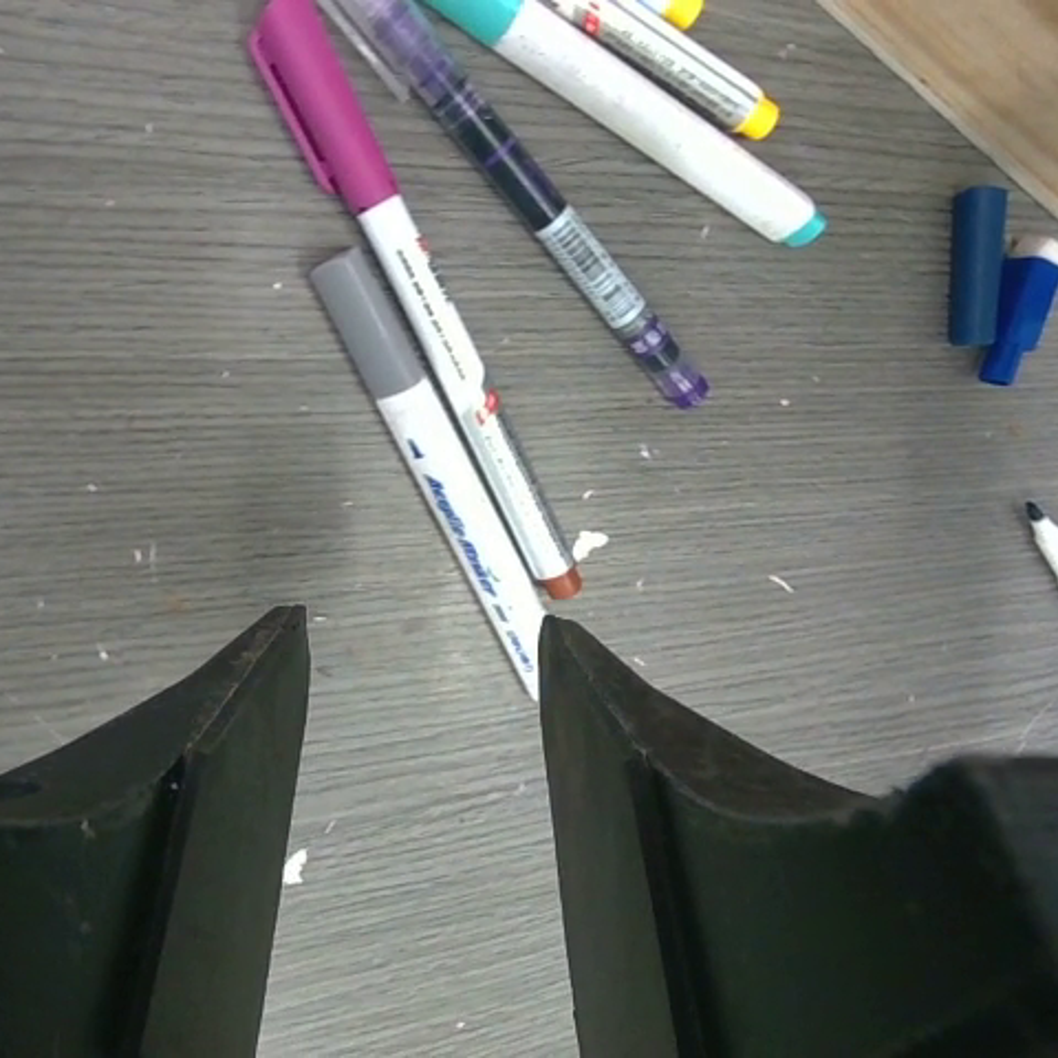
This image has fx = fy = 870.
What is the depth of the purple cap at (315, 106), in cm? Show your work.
True size ≈ 1.4 cm
Endpoints: (288, 120), (353, 88)
Size in pixels = √((353 − 288)² + (120 − 88)²) = 72 px
Depth = focal length × true size ÷ size in pixels = 870 × 1.4 ÷ 72 = 16.9 cm
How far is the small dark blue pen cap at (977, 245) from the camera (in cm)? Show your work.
True size ≈ 4.2 cm
Endpoints: (974, 345), (980, 187)
Size in pixels = √((980 − 974)² + (345 − 187)²) = 158 px
Depth = focal length × true size ÷ size in pixels = 870 × 4.2 ÷ 158 = 23.1 cm
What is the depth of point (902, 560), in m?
0.257
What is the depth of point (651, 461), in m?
0.220
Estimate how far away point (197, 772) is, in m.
0.080
